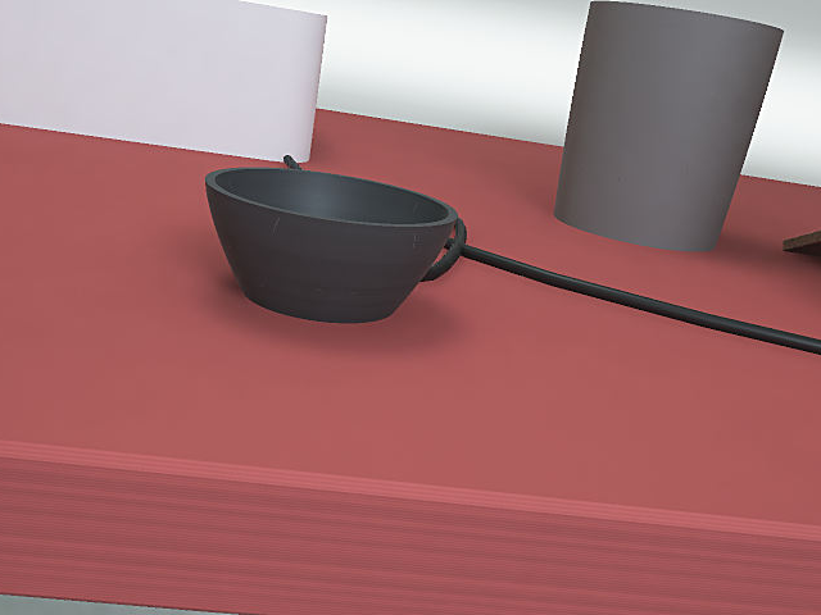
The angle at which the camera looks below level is 17 degrees.
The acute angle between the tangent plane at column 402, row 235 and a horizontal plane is 79 degrees.
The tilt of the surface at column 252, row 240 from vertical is 21 degrees.
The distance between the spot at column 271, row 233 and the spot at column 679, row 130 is 23.7 cm.
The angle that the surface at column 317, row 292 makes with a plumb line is 27 degrees.
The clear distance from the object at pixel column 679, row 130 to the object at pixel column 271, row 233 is 16.4 cm.
